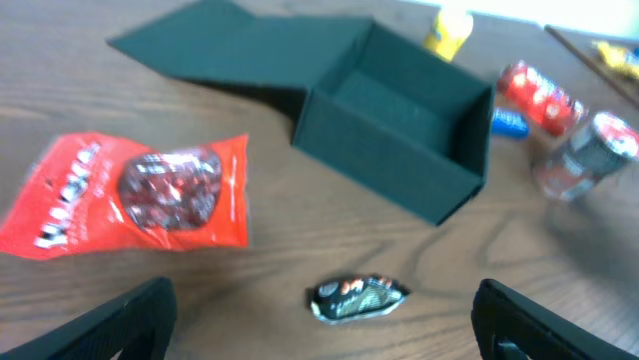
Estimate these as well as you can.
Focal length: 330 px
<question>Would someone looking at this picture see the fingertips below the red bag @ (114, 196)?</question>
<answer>yep</answer>
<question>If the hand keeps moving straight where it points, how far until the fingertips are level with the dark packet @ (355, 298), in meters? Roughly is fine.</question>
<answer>0.11</answer>
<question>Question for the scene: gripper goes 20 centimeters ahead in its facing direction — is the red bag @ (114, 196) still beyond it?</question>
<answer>nope</answer>
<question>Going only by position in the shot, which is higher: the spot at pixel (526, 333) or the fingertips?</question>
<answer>the fingertips</answer>
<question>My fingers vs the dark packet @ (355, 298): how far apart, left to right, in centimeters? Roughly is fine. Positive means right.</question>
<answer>+3</answer>
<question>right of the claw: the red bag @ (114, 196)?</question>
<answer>nope</answer>
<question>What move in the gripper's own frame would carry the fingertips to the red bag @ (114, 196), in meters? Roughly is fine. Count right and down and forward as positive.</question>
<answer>-0.15, +0.04, +0.13</answer>
